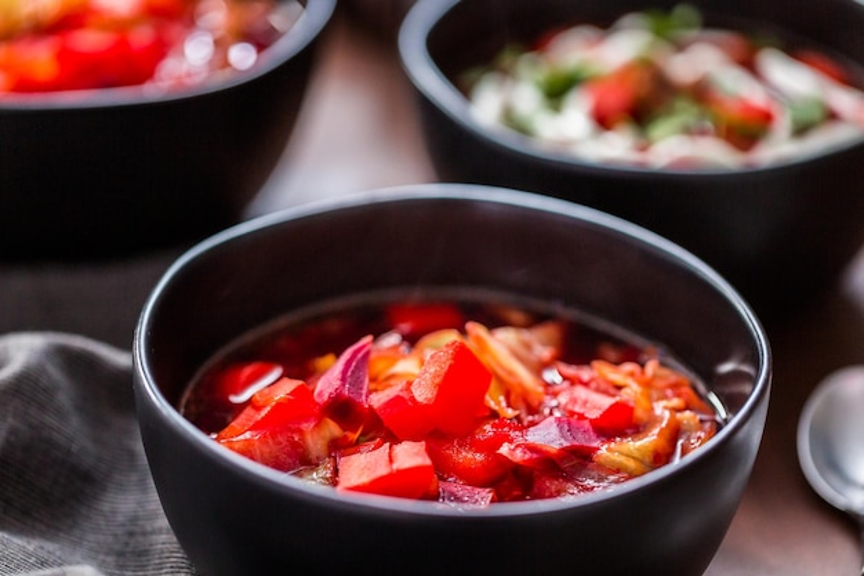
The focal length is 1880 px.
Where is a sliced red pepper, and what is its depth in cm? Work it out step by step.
Location: (389, 471)
Edge pixels: (338, 470), (434, 471)
Span in the image = √((434 − 338)² + (471 − 470)²) = 96 px
Real span ≈ 2.0 cm
Depth = focal length × real span / span in the image = 1880 × 2.0 / 96 = 39.2 cm
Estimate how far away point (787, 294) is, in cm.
52.7
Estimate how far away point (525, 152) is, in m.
0.506
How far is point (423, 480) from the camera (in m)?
0.387
